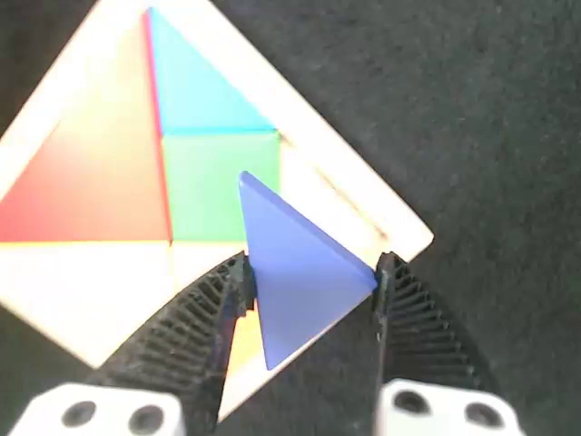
In this image, the depth of the green square at 213,182 is roughly 5.5 inches.
The z-distance from the camera to point 65,133 is 5.2 inches.
The estimated distance from the wooden tray at 399,232 to the green square at 213,182 is 2.6 inches.
From the viewpoint of this photo, the blue triangle at 295,259 is 4.7 inches away.
Looking through the camera, point 241,163 is about 5.4 inches away.
From point 178,229 to the blue triangle at 295,259 it is 1.9 inches.
The distance of point 65,133 from point 241,163 is about 2.2 inches.
From the viewpoint of this photo, the wooden tray at 399,232 is 5.6 inches away.
